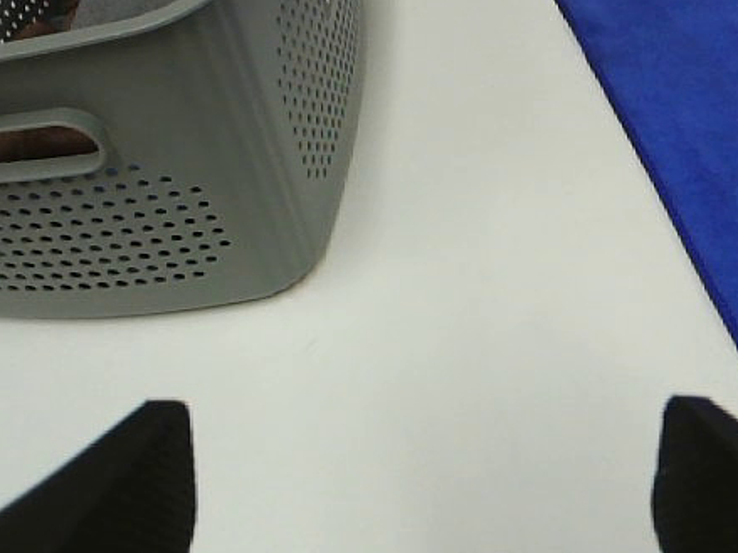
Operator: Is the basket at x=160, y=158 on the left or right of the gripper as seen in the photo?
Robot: Left.
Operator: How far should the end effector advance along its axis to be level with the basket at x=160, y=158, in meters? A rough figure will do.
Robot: 0.26 meters.
